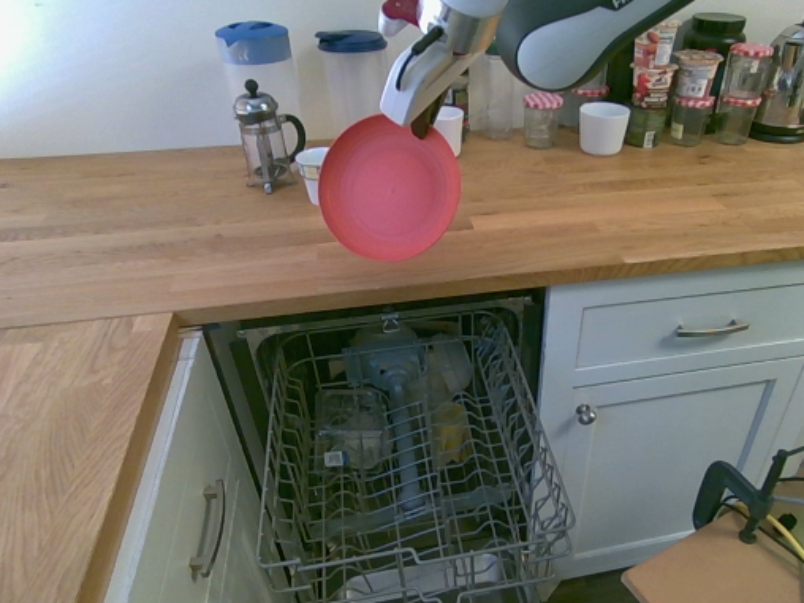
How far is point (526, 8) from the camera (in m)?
0.526
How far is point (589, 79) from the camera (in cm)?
57.0
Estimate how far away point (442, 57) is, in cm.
65.3
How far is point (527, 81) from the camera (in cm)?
57.0
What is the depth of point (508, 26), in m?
0.543
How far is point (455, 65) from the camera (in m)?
0.707
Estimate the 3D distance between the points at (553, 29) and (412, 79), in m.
0.174
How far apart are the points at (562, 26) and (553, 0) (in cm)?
2.1
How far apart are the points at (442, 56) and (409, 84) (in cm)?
4.9
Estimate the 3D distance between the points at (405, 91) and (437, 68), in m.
0.042
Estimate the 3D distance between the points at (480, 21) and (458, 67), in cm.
10.2
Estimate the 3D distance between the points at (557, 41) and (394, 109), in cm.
21.3
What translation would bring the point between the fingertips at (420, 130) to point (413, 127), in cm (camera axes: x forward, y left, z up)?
-1.2, 0.7, 0.0
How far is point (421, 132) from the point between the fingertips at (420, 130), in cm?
1.6
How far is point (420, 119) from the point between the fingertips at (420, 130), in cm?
3.5
